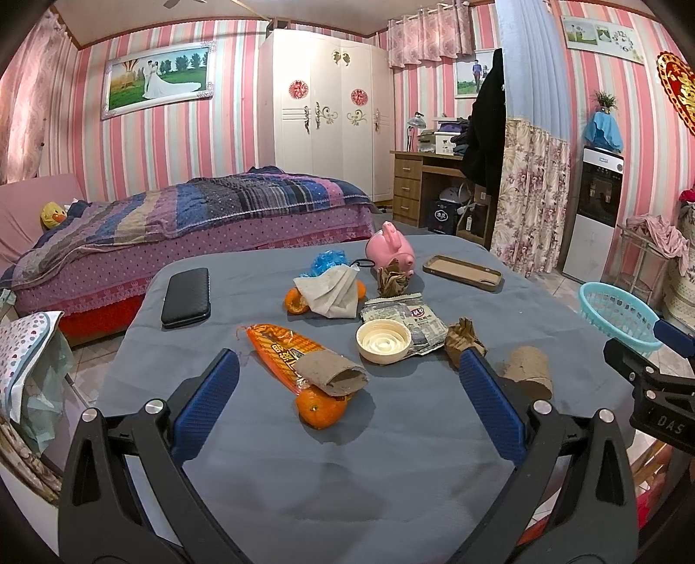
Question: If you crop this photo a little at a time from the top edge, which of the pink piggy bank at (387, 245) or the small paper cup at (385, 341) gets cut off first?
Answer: The pink piggy bank

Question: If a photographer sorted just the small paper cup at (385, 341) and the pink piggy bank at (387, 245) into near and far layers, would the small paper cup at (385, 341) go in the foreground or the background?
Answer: The foreground

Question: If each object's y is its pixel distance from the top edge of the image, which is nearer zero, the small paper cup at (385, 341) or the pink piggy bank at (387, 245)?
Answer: The pink piggy bank

